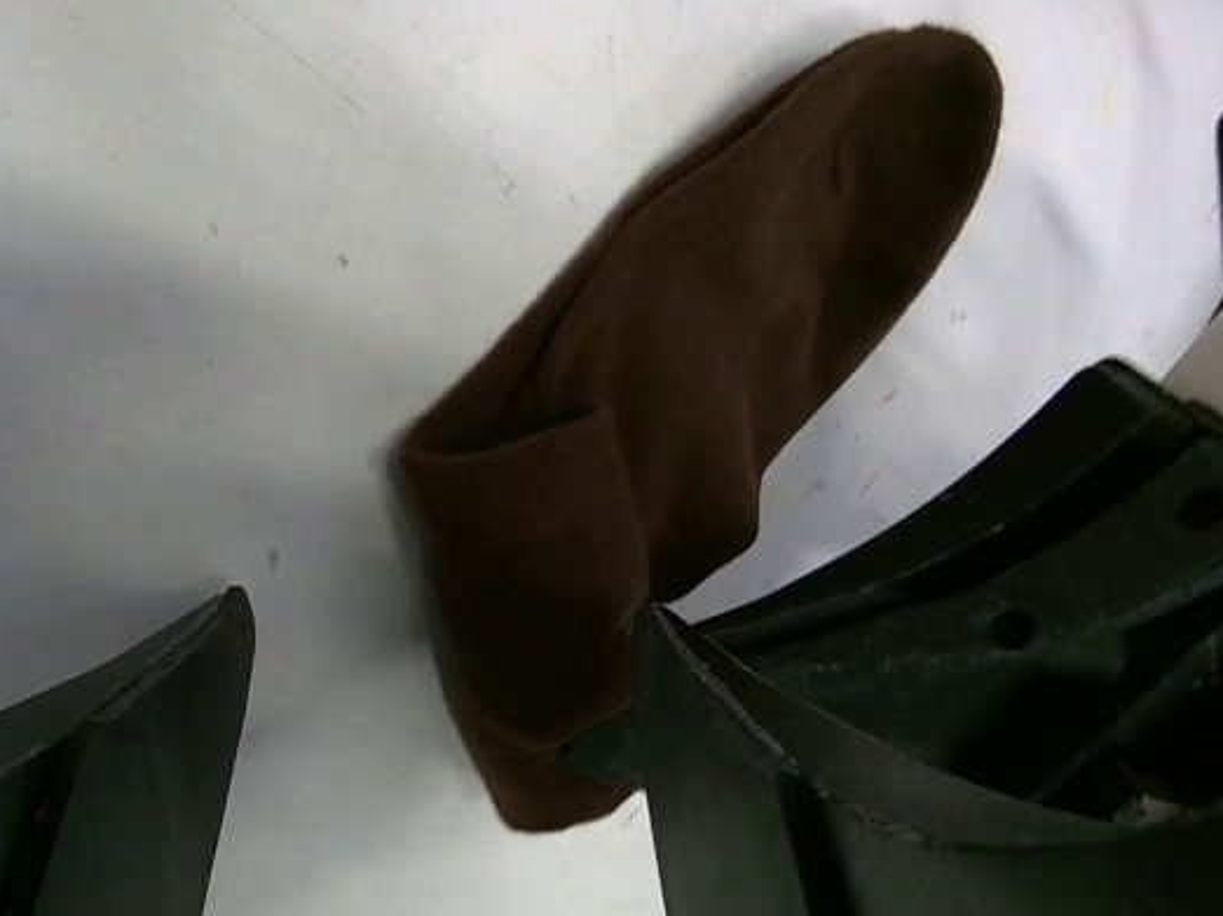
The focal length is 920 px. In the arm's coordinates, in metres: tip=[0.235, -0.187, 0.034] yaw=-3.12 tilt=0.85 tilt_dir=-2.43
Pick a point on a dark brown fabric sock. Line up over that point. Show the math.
Dark brown fabric sock: pixel (582, 479)
Going straight down, the gripper lands at: (350, 564)
Gap right in the picture ≈ 0.036 m
Gap up in the picture ≈ 0.014 m
Picture right, in the arm's axes = (cos(yaw), sin(yaw)) = (cos(-3.12), sin(-3.12)) = (-1.000, -0.022)
Picture up, in the arm's axes = (-sin(yaw), cos(yaw)) = (0.022, -1.000)
Move = gap right × picture right + gap up × picture up = 0.036 × (-1.000, -0.022) + 0.014 × (0.022, -1.000) = (-0.036, -0.015) m
Target = tip + move = (0.235, -0.187) + (-0.036, -0.015) = (0.199, -0.202) m
Length of the move = √((-0.036)² + (-0.015)²) = 0.039 m
Already lined up (within 0.02 m)? 0.039 ≥ 0.02, so no
